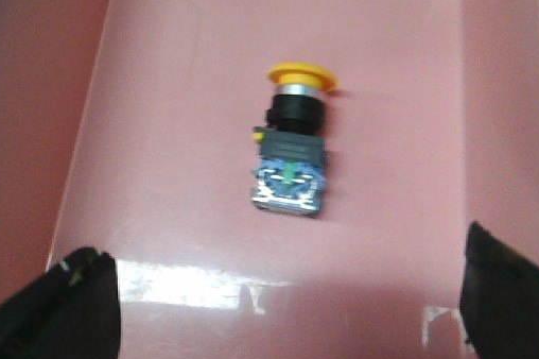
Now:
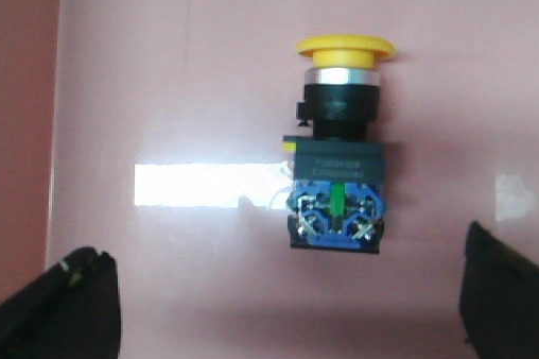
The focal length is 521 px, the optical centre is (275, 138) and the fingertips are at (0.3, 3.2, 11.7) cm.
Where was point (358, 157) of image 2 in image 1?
[306, 145]
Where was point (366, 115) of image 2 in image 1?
[314, 119]
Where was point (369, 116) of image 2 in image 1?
[316, 120]
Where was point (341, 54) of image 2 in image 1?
[299, 76]
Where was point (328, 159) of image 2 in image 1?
[284, 144]
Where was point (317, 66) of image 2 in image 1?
[282, 83]
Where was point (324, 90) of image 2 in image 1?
[286, 98]
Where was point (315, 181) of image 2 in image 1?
[274, 158]
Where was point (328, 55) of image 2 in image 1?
[290, 76]
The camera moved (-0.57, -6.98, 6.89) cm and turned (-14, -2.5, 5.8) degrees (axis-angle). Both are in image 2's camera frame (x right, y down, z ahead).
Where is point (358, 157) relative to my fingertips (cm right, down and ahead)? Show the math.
In image 1: (306, 145)
Lens distortion: small
Corrected for the turn = (306, 145) rotated by (14, 2.5, -5.8) degrees = (324, 11)
Shift in y = 11 - 157 = -146 px
Pixels from centre = 11 - 138 = -127 px
Depth = (focal length * move down - pixels from centre * move ahead) / shift = (521 * (-6.98) - (-127) * 6.89) / (-146) = (-3636.58 - (-875.03)) / (-146) = -2761.55 / (-146) = 18.9 cm
Right of the camera = (x - centre x) * depth / focal length = (358 - 275) * 18.9 / 521 = 3.0 cm
Down from the camera = (y - centre y) * depth / focal length = (157 - 138) * 18.9 / 521 = 0.7 cm
Offset = (right, down, depth) - fingertips = (3.0, 0.7, 18.9) - (0.3, 3.2, 11.7) = (2.7, -2.5, 7.2) cm
Between the fingers? no
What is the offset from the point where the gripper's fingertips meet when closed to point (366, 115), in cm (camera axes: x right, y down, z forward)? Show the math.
In image 1: (314, 119)
Lens distortion: small
Corrected for the turn = (314, 119) rotated by (14, 2.5, -5.8) degrees = (330, -18)
Shift in y = -18 - 115 = -133 px
Pixels from centre = -18 - 138 = -156 px
Depth = (focal length * move down - pixels from centre * move ahead) / shift = (521 * (-6.98) - (-156) * 6.89) / (-133) = (-3636.58 - (-1074.84)) / (-133) = -2561.74 / (-133) = 19.3 cm
Right of the camera = (x - centre x) * depth / focal length = (366 - 275) * 19.3 / 521 = 3.4 cm
Down from the camera = (y - centre y) * depth / focal length = (115 - 138) * 19.3 / 521 = -0.9 cm
Offset = (right, down, depth) - fingertips = (3.4, -0.9, 19.3) - (0.3, 3.2, 11.7) = (3.1, -4.1, 7.6) cm
Between the fingers? no
